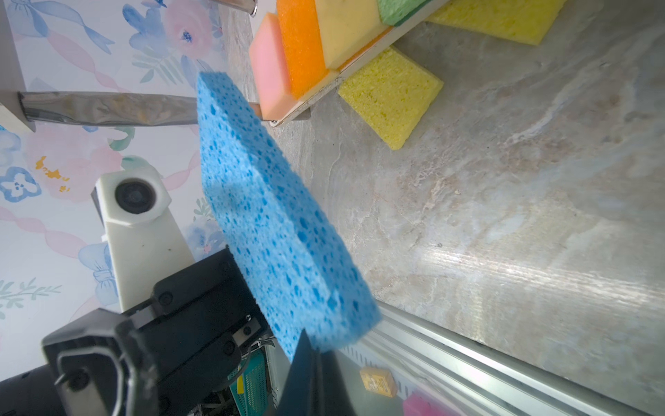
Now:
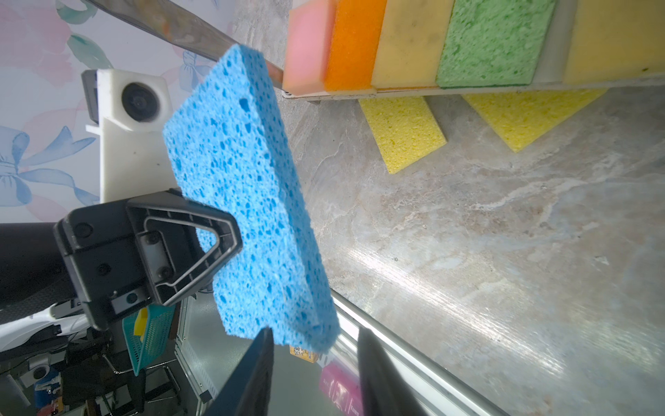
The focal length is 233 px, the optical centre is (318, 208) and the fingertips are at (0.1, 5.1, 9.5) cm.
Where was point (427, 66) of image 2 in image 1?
[366, 12]
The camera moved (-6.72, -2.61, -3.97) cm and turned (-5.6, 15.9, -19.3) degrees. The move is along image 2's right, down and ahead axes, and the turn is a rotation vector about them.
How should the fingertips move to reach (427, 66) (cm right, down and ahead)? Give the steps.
In image 1: (366, 12)
Lens distortion: small
Without the rotation = (366, 12) rotated by (5.6, -15.9, 19.3) degrees = (371, 1)
Parallax in y = 1 - 66 = -65 px
Pixels from centre = 1 - 208 = -207 px
Depth = (focal length × move down - pixels from centre × move ahead) / parallax = (233 × (-2.61) - (-207) × (-3.97)) / (-65) = (-608.13 - 821.79) / (-65) = -1429.92 / (-65) = 22.0 cm
Right of the camera ≈ 10.3 cm
Down from the camera ≈ -12.5 cm
From the fingertips = (right, down, depth) - fingertips = (10.3, -12.5, 22.0) - (0.1, 5.1, 9.5) = (10.2, -17.6, 12.5) cm
Between the fingers? no
